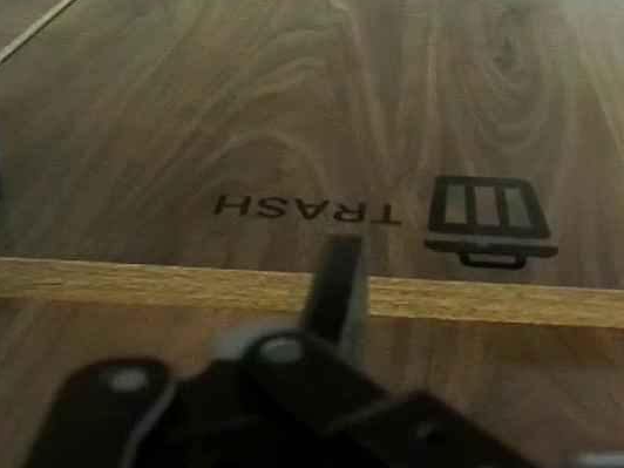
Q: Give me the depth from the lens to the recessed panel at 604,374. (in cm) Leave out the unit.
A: 31.8
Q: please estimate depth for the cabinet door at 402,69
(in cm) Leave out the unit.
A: 52.8
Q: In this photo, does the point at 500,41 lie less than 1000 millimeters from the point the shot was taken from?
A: Yep.
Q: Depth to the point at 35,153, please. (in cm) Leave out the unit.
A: 43.6
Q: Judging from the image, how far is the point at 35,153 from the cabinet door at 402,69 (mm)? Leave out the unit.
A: 218
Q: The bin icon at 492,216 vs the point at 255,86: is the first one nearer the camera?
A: Yep.
